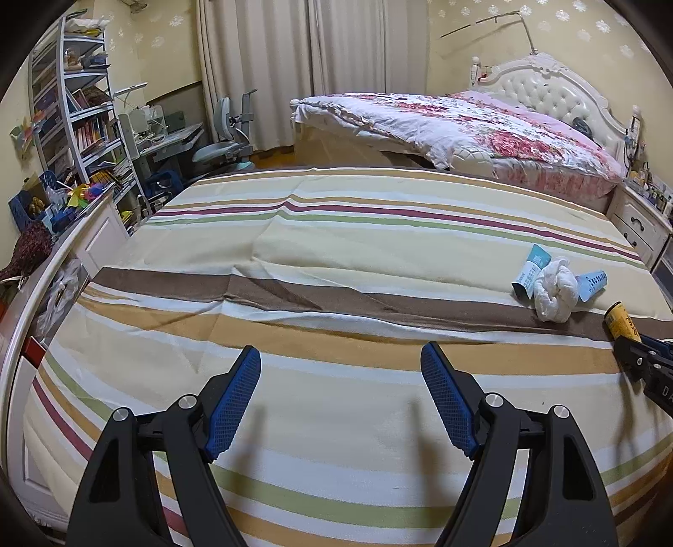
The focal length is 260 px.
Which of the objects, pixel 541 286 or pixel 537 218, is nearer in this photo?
pixel 541 286

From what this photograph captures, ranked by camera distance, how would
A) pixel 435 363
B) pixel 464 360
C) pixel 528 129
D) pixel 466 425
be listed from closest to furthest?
pixel 466 425, pixel 435 363, pixel 464 360, pixel 528 129

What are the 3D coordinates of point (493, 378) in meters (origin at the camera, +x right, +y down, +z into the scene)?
(0.090, 0.056, 0.124)

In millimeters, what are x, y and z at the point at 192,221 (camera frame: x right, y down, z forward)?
(-186, -76, 280)

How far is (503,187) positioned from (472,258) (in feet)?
0.670

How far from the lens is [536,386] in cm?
11.5

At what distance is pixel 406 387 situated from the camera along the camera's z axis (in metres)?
0.128

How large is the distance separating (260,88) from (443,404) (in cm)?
276.4

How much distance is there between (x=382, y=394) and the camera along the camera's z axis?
0.127m

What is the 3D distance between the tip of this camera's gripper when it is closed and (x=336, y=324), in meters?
0.032

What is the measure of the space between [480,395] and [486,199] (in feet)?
0.933

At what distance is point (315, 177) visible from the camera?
0.337 metres

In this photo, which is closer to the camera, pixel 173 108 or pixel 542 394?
pixel 542 394

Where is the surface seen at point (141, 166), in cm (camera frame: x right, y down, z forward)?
(-140.7, -82.3, 127.9)

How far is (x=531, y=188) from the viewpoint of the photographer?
0.312m

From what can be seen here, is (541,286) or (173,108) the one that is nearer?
(541,286)

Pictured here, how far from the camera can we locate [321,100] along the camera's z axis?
118.2cm

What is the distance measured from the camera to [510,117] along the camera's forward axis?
118.9 cm

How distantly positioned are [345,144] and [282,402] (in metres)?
1.043

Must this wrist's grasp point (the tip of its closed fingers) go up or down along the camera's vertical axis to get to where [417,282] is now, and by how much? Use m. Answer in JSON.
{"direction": "up", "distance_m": 0.035}

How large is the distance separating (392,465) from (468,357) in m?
0.077

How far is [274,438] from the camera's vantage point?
0.365 ft

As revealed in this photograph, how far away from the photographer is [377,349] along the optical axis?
14.7 centimetres

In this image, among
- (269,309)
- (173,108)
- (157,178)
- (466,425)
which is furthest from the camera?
(173,108)

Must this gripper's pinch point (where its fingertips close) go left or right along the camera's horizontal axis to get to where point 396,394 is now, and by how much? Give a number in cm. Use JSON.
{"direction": "right", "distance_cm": 3.0}

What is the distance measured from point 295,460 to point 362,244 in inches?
6.76

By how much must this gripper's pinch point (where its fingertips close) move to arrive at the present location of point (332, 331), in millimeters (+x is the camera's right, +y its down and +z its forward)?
(-5, -5, 27)
